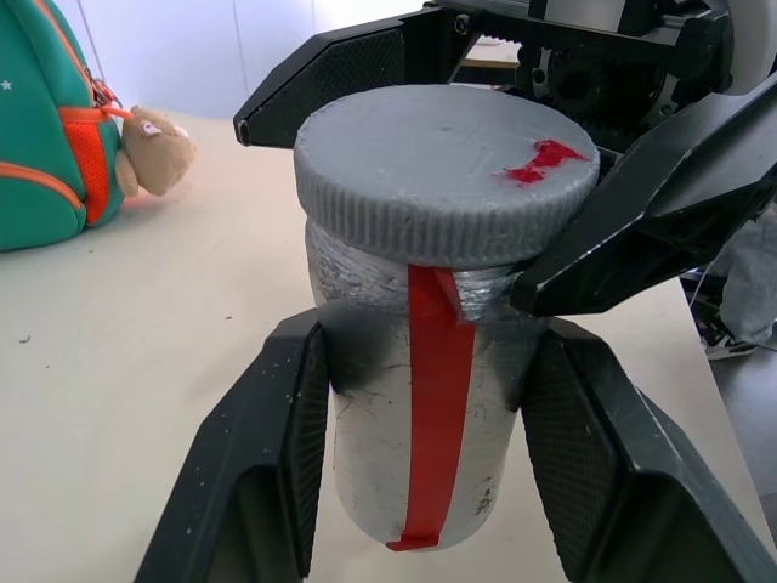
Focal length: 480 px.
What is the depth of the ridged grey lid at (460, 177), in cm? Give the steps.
True size ≈ 4.2 cm
Edges: (296, 162), (589, 189)
Size in the image = √((589 - 296)² + (189 - 162)²) = 294 px
Distance from the camera = focal length · true size / size in the image = 480 · 4.2 / 294 = 6.9 cm
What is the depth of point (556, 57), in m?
0.124
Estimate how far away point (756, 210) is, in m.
0.079
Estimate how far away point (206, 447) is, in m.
0.062
